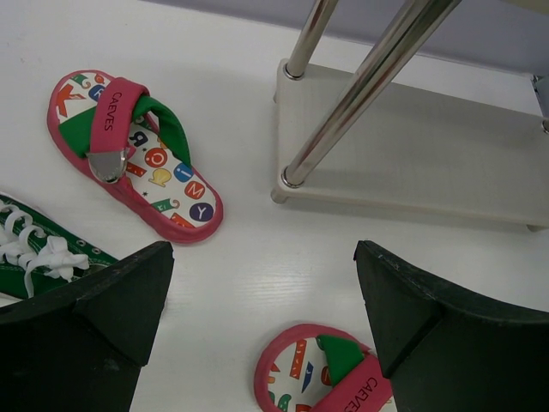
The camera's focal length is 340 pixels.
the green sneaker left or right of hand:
left
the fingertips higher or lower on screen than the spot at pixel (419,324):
higher
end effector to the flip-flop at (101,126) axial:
210 millimeters
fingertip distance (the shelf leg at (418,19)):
155 millimeters
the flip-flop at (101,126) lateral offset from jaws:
left 179 millimeters
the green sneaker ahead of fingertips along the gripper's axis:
71 millimeters
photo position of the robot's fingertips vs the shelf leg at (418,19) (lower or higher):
lower
